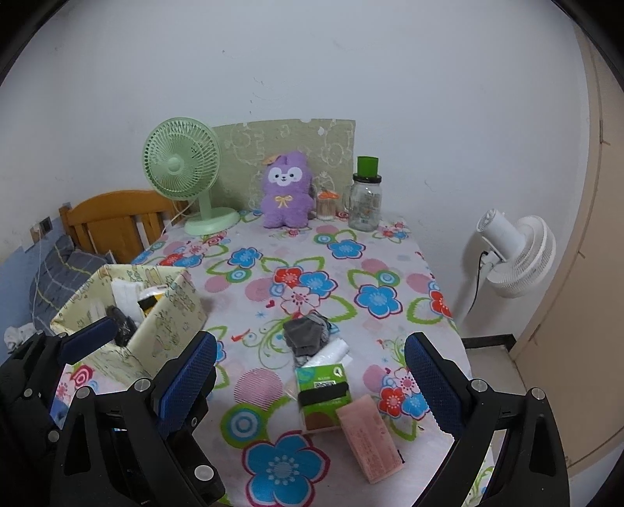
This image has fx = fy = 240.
Give me the width of the purple plush toy, please. Round it. around 12cm
Is it the green tissue pack seen at column 323, row 388 or the purple plush toy that's closer to the camera? the green tissue pack
